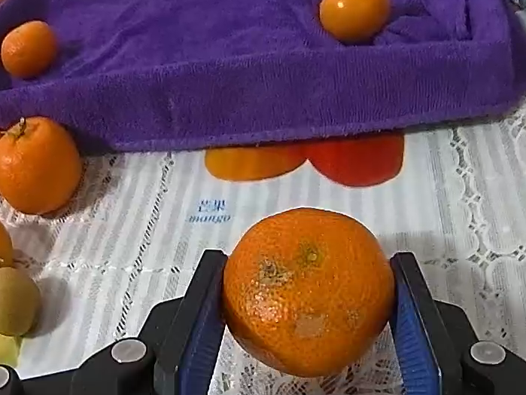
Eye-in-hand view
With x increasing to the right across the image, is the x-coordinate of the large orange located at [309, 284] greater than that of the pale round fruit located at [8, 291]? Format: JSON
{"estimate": "yes"}
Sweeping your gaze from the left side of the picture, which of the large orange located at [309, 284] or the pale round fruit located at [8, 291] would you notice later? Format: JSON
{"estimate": "the large orange"}
